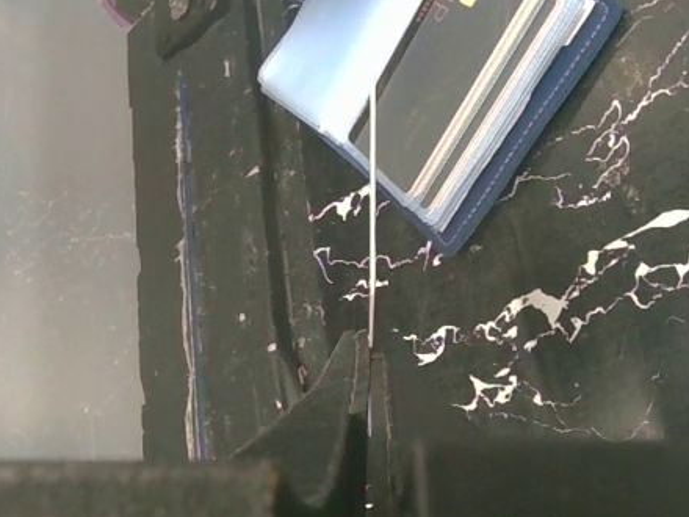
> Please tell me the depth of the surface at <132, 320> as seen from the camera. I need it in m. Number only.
0.425
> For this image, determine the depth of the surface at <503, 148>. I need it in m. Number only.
0.236
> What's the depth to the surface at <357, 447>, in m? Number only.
0.083
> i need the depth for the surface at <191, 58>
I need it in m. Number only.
0.429
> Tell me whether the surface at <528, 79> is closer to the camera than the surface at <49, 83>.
Yes
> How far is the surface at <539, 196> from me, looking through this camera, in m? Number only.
0.233
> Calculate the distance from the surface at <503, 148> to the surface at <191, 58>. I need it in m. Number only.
0.260
